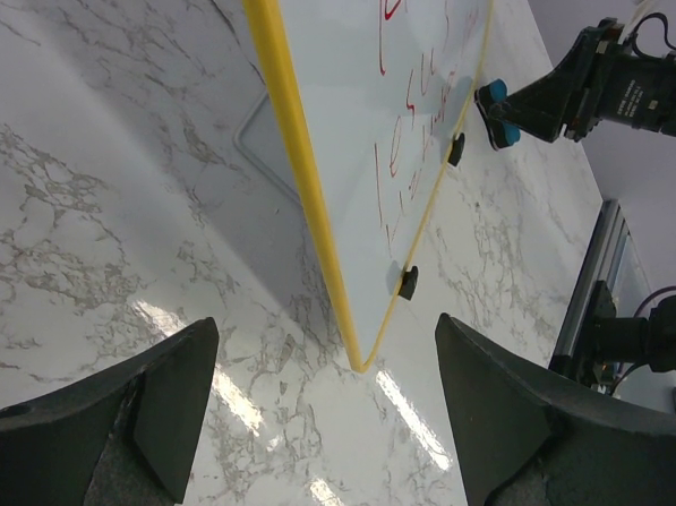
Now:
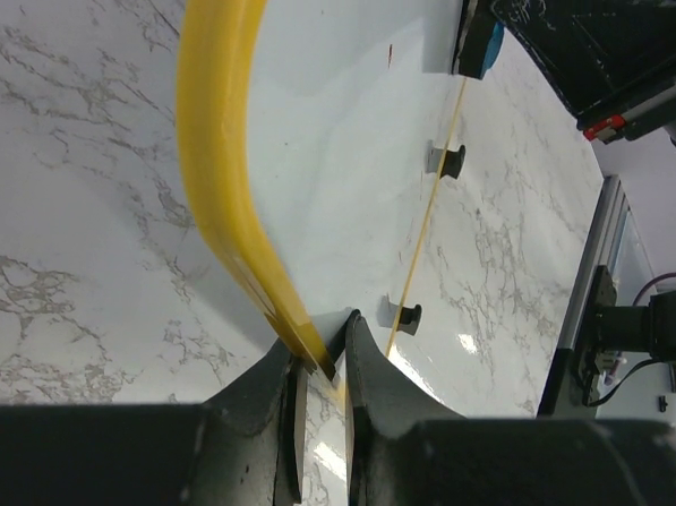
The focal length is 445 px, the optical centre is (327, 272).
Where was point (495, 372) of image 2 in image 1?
hidden
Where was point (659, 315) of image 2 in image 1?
[658, 324]
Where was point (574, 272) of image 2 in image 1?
[573, 282]
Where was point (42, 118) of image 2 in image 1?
[91, 47]
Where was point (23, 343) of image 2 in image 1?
[54, 231]
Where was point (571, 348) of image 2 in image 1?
[569, 354]
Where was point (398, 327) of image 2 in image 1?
[398, 292]
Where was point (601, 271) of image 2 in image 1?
[601, 285]
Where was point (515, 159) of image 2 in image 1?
[515, 164]
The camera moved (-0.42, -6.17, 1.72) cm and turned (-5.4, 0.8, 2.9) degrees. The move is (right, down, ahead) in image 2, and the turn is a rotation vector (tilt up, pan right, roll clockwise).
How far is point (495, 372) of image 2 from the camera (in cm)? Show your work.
Match in image 1: hidden, so can't triangulate
Depth by eye ≈ 44.4 cm
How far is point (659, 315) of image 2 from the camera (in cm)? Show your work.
Match in image 1: (658, 324)
Lens distortion: small
With the camera's turn undone = (658, 324) rotated by (5.4, -0.8, -2.9) degrees = (648, 265)
Shift in y = 265 − 315 = -50 px
Pixels from centre = 265 − 272 = -7 px
Depth = (focal length × move down − pixels from centre × move ahead) ÷ shift = (445 × (-6.17) − (-7) × 1.72) ÷ (-50) = (-2745.65 − (-12.04)) ÷ (-50) = -2733.61 ÷ (-50) = 54.7 cm
